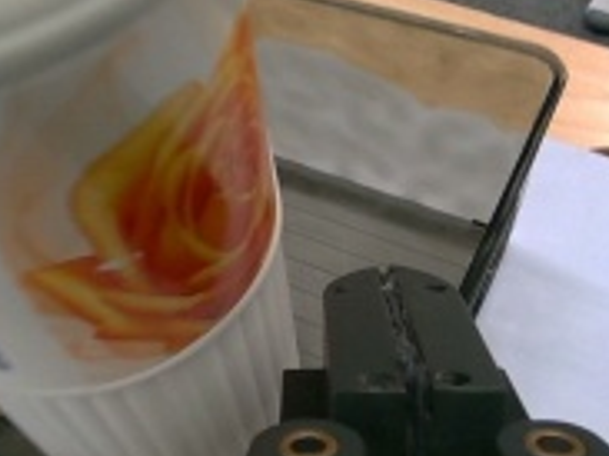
What's nearer the camera in this picture, pixel (x=507, y=351) or the spot @ (x=34, y=138)?
Answer: That's the spot @ (x=34, y=138).
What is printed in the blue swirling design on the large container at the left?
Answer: The design is orange, red and yellow, not blue.
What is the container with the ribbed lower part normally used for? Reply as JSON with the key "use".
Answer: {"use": "holding food or drink"}
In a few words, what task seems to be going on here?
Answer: Possibly moving a container with a gripper; it's unclear.
